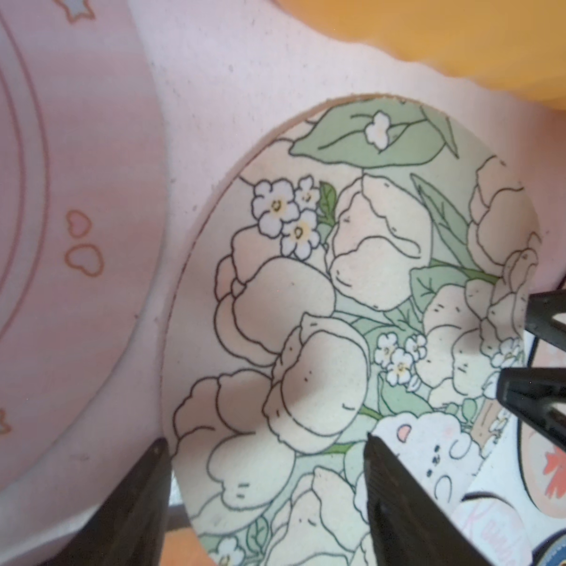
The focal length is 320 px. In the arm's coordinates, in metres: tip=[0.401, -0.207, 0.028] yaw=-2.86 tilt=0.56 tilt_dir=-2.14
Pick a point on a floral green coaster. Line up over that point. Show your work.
Floral green coaster: pixel (326, 314)
Going straight down, the gripper lands at: (247, 435)
Error right in the picture ≈ 0.030 m
Error up in the picture ≈ 0.037 m
Picture right, in the arm's axes = (cos(yaw), sin(yaw)) = (cos(-2.86), sin(-2.86)) = (-0.961, -0.278)
Picture up, in the arm's axes = (-sin(yaw), cos(yaw)) = (0.278, -0.961)
Move = error right · picture right + error up · picture up = 0.030 · (-0.961, -0.278) + 0.037 · (0.278, -0.961) = (-0.019, -0.044) m
Goal = tip + move = (0.401, -0.207) + (-0.019, -0.044) = (0.382, -0.251) m
Length of the move = √((-0.019)² + (-0.044)²) = 0.048 m
Lined up to begin with (within 0.02 m)? 0.048 ≥ 0.02, so no
